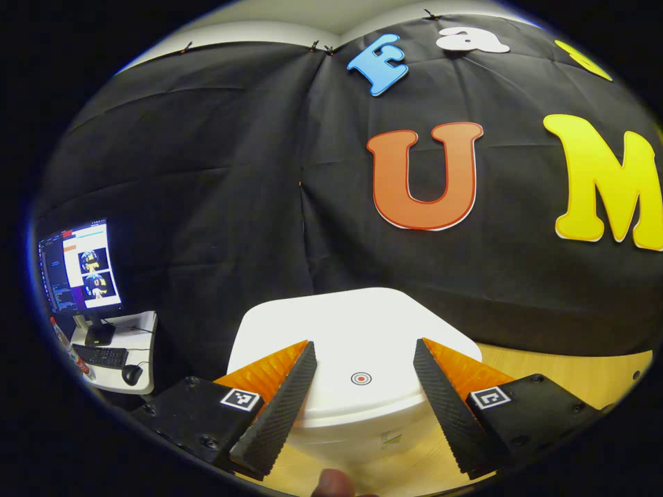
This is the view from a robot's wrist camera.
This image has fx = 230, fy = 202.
Input: Determine the additional camera distance of the spot at pixel (298, 97) over the spot at pixel (415, 117).
Output: 0.229 meters
Input: At what distance from the camera does the spot at pixel (406, 289) appear?
Output: 0.541 meters
Input: Give me the depth of the spot at pixel (264, 155).
Output: 0.685 meters
